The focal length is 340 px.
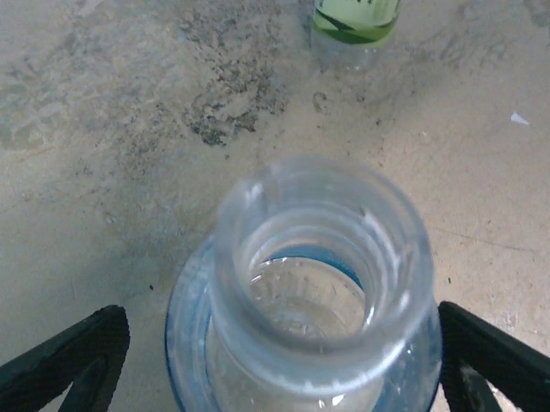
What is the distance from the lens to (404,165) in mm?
232

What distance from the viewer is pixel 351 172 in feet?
0.744

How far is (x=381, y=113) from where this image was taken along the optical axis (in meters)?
0.254

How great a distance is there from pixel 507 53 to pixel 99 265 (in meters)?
0.359

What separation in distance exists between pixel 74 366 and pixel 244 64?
0.846 feet

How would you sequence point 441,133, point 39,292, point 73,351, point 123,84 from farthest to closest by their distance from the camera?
point 123,84 > point 441,133 > point 39,292 > point 73,351

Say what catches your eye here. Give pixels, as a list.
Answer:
- blue label [324, 255]

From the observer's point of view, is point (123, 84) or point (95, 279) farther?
point (123, 84)

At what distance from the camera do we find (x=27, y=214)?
0.704 feet

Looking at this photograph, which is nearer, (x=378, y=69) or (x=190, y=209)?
(x=190, y=209)

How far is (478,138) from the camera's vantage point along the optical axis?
243mm

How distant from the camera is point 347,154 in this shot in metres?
0.236

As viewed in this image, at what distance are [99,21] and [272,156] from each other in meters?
0.222

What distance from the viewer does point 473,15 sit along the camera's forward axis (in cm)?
31.1

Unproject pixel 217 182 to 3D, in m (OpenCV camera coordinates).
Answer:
(-0.039, -0.016, 0.226)

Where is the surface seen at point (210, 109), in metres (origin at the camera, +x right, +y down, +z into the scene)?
(-0.051, -0.074, 0.256)

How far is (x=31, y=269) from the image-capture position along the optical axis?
0.649 feet

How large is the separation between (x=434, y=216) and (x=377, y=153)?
0.190 feet
